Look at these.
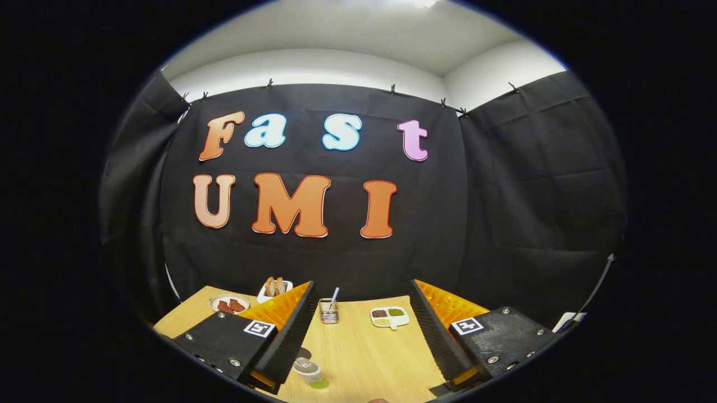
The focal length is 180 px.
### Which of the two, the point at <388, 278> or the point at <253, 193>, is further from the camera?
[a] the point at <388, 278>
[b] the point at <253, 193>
a

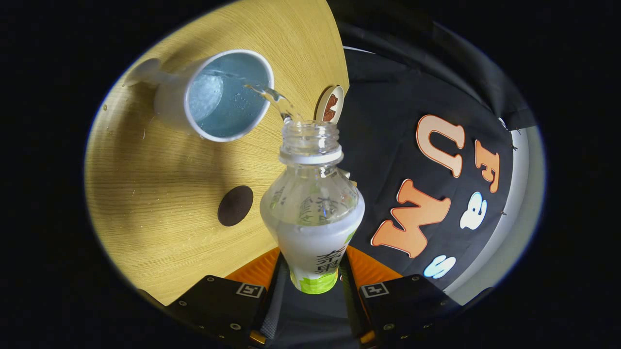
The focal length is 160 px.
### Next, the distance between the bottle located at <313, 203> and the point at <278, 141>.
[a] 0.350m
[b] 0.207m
a

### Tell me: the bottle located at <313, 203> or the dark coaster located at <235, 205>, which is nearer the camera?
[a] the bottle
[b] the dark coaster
a

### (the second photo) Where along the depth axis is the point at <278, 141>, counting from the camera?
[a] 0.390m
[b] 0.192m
a

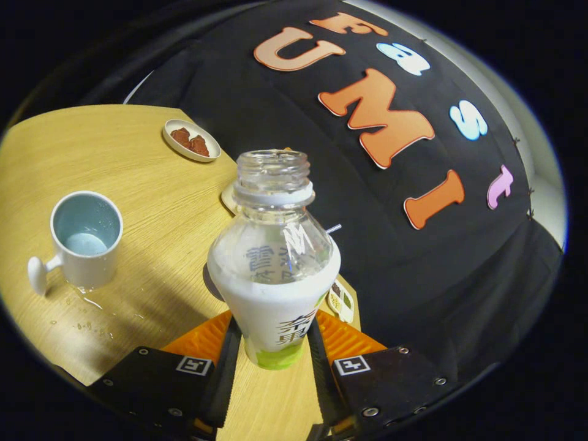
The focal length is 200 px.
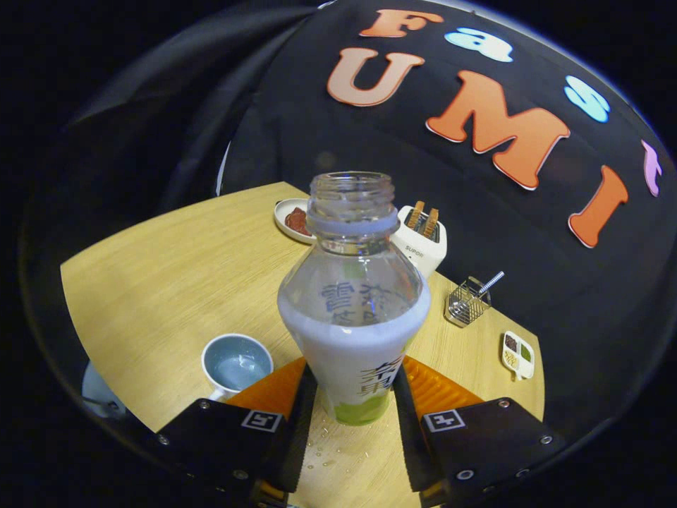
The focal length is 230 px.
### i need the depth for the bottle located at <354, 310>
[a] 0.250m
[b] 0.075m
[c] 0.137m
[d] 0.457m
b

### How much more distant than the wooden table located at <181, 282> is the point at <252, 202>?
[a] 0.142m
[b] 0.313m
b

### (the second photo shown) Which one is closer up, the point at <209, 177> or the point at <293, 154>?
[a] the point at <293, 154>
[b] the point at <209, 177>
a

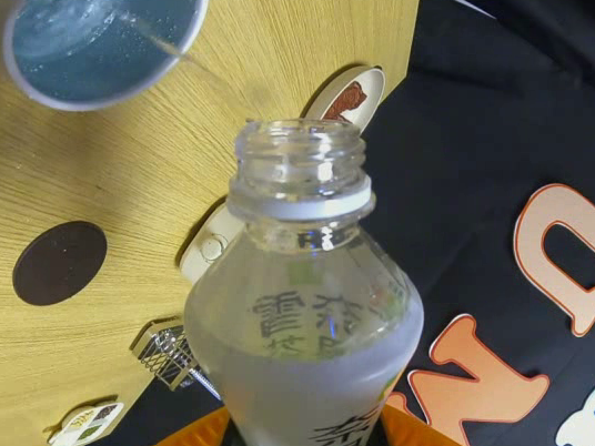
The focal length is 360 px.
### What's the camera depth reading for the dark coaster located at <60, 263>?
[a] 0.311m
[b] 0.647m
a

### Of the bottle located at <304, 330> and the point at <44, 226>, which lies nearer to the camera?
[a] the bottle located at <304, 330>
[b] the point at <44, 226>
a

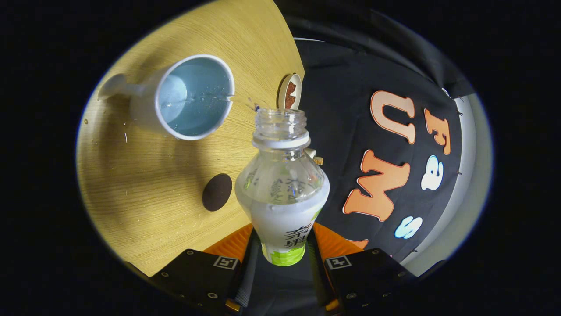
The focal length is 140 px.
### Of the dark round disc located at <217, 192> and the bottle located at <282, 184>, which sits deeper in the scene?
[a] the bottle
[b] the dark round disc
b

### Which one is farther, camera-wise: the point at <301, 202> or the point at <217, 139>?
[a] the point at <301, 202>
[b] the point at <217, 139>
b

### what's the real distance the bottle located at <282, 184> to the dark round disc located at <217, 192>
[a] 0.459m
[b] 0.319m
b

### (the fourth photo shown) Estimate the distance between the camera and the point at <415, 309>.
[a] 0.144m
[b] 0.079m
b

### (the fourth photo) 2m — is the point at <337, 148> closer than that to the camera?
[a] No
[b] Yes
b

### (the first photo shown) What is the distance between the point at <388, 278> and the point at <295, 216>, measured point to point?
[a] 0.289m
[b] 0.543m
b

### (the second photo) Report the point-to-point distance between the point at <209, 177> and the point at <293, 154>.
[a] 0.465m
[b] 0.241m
b

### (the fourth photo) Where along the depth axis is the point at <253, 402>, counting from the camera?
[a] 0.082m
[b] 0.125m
a

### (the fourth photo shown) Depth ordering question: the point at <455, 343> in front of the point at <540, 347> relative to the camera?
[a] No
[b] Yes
b

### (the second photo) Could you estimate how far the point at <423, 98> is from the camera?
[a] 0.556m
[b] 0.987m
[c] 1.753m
a

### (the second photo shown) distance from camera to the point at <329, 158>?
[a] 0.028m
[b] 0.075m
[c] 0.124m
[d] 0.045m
b

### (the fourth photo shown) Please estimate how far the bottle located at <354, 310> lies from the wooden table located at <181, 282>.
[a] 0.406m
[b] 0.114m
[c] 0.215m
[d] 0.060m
a

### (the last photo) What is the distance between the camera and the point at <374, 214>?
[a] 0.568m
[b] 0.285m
a

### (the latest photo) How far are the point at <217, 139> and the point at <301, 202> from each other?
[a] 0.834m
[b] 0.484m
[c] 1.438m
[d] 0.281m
d

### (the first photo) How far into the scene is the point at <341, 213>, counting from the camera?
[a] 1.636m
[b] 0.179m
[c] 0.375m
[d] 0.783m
d

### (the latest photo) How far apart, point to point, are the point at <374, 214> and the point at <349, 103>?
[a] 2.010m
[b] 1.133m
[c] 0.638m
c

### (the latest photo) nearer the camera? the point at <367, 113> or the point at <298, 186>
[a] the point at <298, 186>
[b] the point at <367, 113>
a

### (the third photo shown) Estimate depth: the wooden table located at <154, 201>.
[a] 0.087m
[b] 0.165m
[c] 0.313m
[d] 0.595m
c

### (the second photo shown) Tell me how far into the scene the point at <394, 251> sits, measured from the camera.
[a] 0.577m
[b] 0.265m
a

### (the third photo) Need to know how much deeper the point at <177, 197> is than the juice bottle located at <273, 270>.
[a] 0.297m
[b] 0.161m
a

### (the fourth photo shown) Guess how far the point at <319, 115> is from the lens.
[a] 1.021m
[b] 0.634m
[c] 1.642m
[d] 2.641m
b

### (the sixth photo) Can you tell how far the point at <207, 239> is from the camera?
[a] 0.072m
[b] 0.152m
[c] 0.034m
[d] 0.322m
d

